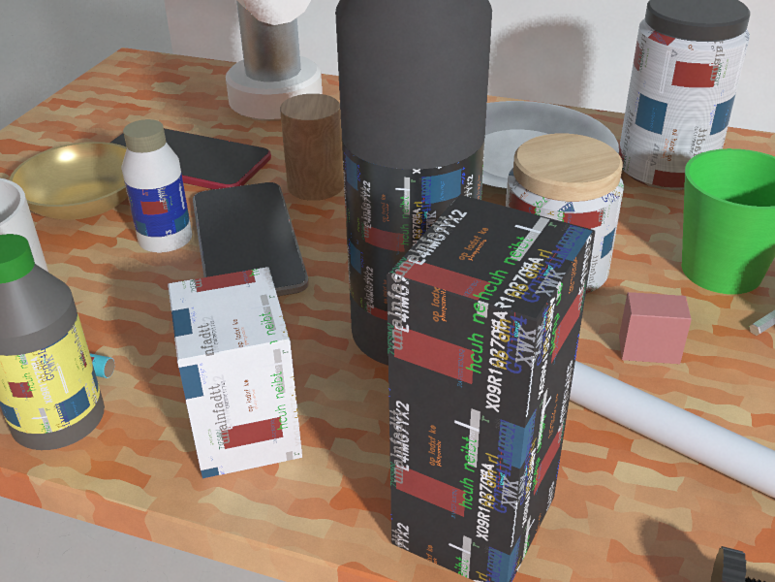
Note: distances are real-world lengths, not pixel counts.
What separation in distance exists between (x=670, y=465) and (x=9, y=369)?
0.393 meters

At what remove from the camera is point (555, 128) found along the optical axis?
861mm

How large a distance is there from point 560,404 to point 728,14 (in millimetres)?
424

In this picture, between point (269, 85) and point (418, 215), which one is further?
point (269, 85)

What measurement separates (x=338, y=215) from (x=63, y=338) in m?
0.299

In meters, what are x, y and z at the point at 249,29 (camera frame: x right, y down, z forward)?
(-0.135, -0.256, 0.863)

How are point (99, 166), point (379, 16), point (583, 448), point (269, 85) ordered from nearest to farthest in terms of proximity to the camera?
point (379, 16) → point (583, 448) → point (99, 166) → point (269, 85)

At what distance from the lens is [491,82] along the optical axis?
3.494 ft

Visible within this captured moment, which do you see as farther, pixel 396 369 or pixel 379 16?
pixel 379 16

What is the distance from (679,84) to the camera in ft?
2.355

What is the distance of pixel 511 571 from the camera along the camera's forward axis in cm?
45.6

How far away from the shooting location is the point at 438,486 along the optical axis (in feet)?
1.437

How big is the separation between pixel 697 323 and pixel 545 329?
31.2 cm

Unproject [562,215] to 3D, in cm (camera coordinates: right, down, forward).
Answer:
(12.1, -5.2, 60.9)

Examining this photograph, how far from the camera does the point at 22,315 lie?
492mm

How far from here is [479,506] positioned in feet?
1.414

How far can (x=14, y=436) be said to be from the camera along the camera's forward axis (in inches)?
21.69
